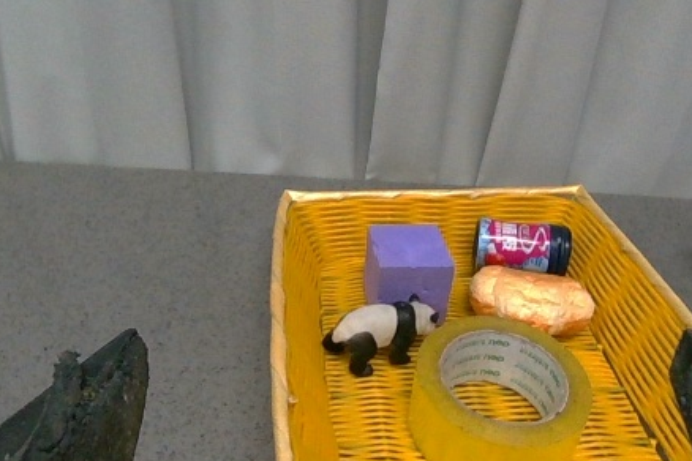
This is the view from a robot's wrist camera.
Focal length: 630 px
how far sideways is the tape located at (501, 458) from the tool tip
right: 0.082m
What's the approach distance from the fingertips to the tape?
0.174m
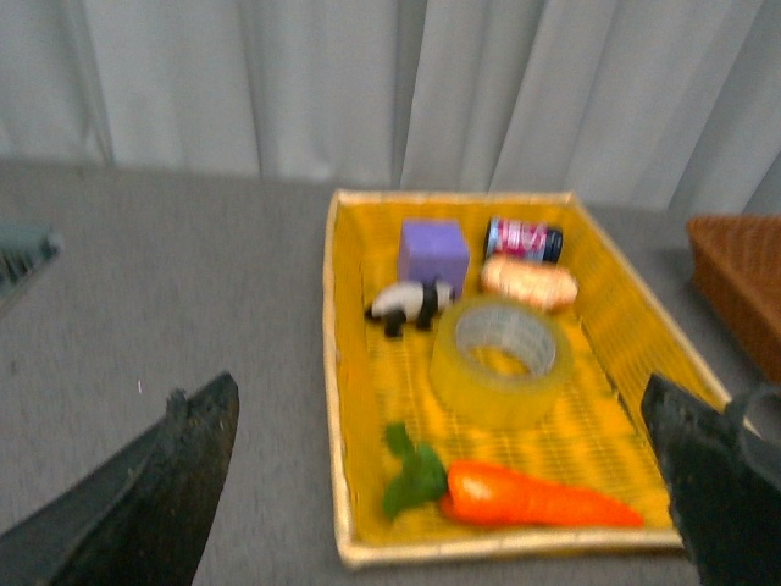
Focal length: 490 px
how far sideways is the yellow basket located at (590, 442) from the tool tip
right: 0.154m
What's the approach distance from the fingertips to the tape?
0.206m
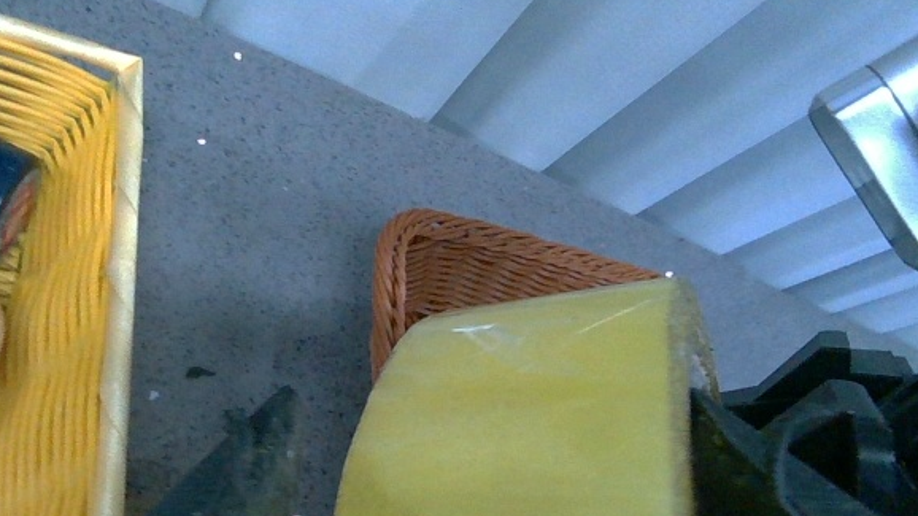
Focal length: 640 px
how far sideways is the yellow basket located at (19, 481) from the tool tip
left: 0.153m
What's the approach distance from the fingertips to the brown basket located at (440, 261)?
0.257m
